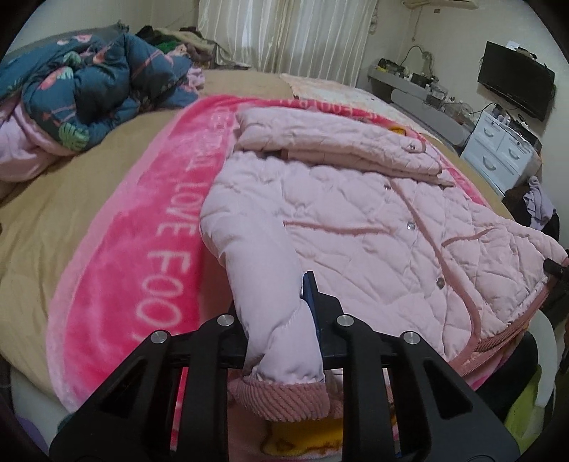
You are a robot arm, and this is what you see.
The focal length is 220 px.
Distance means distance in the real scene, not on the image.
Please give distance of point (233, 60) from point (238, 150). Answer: My estimate is 257.8 cm.
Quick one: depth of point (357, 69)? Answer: 224.5 cm, roughly.
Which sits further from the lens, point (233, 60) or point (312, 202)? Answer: Point (233, 60), I'd say.
